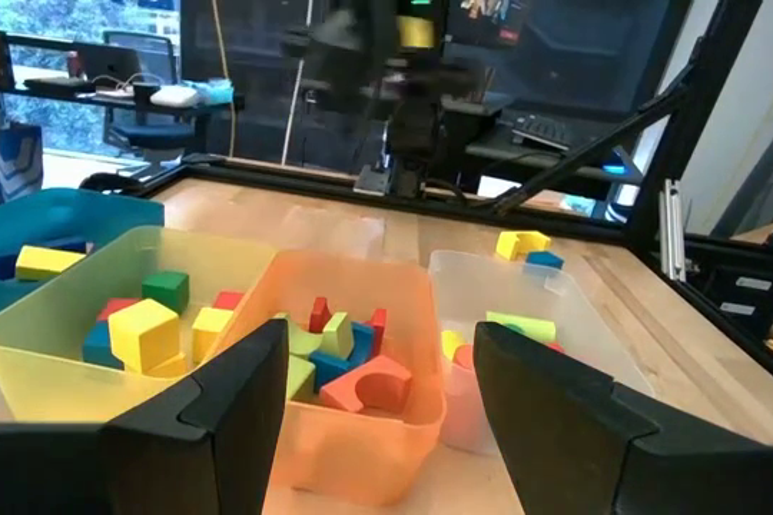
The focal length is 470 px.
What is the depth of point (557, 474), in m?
0.073
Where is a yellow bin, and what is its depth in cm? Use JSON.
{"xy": [59, 388], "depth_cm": 24.3}
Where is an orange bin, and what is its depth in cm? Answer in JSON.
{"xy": [351, 457], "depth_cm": 24.1}
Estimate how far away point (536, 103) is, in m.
2.715
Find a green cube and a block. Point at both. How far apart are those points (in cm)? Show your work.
Green cube: pixel (163, 286), depth ≈ 37.9 cm
Block: pixel (145, 322), depth ≈ 28.3 cm
Offset across the image ≈ 2.8 cm
Depth offset = 37.9 - 28.3 = 9.6 cm
Straight-line distance = √(offset across the image² + depth offset²) = √(2.8² + 9.6²) = 10.0 cm
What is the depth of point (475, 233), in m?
0.688
